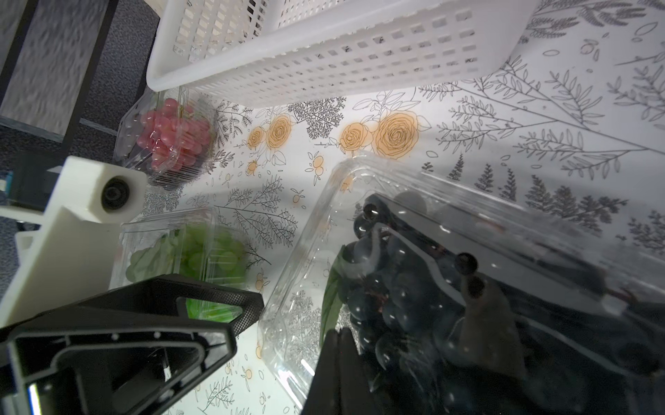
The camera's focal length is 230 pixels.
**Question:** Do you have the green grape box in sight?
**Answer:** yep

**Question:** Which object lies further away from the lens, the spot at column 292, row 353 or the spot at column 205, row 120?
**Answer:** spot at column 205, row 120

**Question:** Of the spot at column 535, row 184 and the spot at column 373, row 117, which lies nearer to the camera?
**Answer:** spot at column 535, row 184

